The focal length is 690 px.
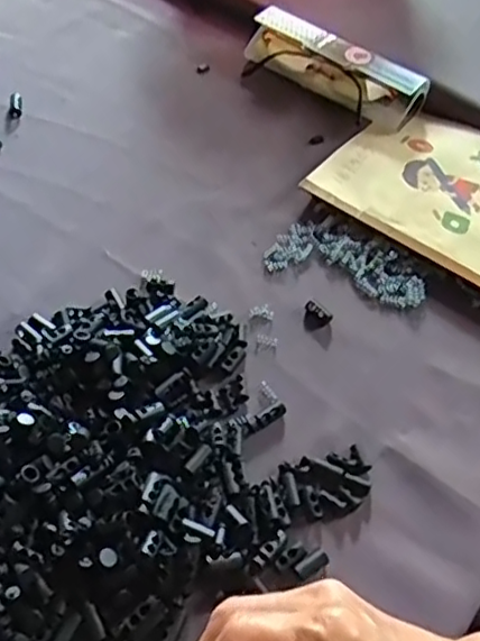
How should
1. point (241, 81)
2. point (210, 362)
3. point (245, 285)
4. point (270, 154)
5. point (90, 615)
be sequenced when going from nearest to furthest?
point (90, 615), point (210, 362), point (245, 285), point (270, 154), point (241, 81)

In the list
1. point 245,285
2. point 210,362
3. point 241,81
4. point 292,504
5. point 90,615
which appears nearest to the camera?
point 90,615

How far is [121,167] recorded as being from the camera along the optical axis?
522 mm

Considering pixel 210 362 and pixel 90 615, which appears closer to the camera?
pixel 90 615

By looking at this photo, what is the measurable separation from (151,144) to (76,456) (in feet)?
0.889

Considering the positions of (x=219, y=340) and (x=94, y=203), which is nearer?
(x=219, y=340)

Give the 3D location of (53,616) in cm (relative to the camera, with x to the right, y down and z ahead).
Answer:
(-8.9, 14.2, 33.6)

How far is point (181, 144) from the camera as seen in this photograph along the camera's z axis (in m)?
0.540

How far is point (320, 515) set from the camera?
0.370 meters

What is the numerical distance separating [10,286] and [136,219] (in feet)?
0.326

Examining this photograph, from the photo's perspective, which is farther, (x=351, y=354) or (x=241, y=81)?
(x=241, y=81)

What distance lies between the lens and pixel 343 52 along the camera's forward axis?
552 mm

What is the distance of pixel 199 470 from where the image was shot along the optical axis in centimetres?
38.1

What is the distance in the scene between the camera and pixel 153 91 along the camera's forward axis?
1.881ft

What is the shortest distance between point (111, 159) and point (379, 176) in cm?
20.2

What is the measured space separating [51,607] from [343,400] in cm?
19.5

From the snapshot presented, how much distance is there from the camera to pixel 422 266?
46.6 cm

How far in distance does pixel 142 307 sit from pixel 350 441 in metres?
0.153

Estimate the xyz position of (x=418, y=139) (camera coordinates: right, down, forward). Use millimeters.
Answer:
(138, -139, 528)

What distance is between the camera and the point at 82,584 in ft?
1.125

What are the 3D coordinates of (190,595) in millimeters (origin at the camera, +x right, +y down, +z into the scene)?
(-24, 136, 343)

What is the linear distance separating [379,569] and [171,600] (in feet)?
0.357

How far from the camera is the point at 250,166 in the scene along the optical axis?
523 millimetres
